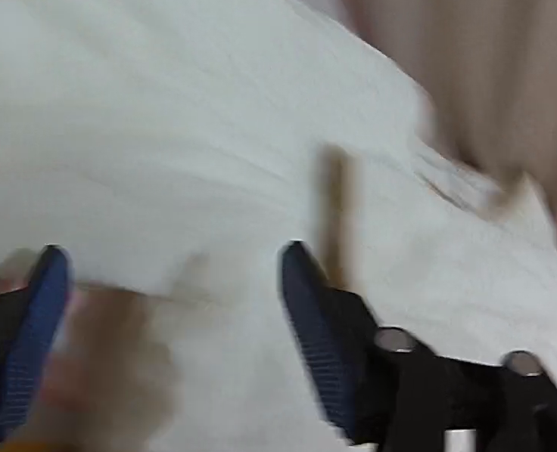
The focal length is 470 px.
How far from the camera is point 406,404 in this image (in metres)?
0.070

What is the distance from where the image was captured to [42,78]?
0.486 ft

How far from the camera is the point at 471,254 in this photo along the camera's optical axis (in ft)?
1.161

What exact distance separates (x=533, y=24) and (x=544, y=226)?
0.223 m

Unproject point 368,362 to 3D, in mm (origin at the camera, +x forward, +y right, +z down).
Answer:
(84, 17, 26)

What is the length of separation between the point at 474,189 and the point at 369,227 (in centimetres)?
24.1

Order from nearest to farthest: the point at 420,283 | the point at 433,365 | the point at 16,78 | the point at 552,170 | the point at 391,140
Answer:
the point at 433,365 < the point at 16,78 < the point at 420,283 < the point at 391,140 < the point at 552,170

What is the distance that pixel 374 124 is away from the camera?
31.3 centimetres

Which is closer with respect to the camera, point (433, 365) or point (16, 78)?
point (433, 365)

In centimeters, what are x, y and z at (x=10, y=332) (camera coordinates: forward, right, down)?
(7.5, -4.8, 2.2)

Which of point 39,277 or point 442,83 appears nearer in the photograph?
point 39,277

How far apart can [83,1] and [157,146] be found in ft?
0.218

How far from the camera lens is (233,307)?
182 mm

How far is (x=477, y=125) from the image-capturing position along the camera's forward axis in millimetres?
425

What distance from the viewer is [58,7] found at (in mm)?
150

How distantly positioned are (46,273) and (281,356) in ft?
0.385

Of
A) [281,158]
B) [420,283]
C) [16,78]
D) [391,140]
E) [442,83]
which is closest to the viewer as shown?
[16,78]

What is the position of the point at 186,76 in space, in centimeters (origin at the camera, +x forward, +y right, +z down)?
(18.1, -3.7, -6.1)

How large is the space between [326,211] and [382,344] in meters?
0.154

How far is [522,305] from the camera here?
0.384 m

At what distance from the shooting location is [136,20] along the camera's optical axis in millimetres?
168

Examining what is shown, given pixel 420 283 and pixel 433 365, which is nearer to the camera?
pixel 433 365

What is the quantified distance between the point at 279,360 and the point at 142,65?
132 mm
